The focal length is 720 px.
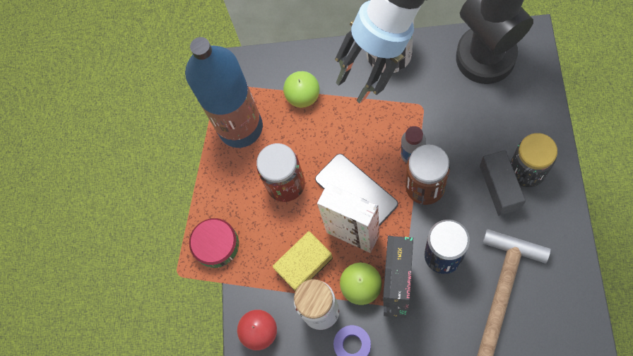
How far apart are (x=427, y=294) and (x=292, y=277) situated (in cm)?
23.5

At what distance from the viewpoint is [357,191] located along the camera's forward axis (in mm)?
1296

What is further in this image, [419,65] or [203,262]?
[419,65]

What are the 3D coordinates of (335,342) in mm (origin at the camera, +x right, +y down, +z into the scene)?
(31, 277, 1203)

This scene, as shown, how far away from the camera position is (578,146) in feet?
7.169

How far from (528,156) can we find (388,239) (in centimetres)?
29.6

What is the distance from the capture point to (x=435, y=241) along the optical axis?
44.79 inches

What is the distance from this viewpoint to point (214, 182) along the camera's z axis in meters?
1.337

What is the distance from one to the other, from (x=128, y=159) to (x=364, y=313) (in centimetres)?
131.4

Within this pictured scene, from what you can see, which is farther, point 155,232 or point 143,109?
point 143,109

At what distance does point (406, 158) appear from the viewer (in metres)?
1.291

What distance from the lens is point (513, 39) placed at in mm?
1227

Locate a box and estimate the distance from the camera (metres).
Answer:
(398,276), 1.055 metres

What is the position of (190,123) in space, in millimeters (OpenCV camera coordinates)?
(-412, -179, 2335)

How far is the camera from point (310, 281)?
1120mm

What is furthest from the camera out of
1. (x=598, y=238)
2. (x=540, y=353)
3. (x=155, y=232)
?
(x=155, y=232)

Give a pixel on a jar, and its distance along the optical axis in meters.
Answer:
(280,172), 1.200 meters

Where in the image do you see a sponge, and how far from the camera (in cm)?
[302,260], 123.3 cm

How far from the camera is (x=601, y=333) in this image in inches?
46.67

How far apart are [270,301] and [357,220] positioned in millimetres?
263
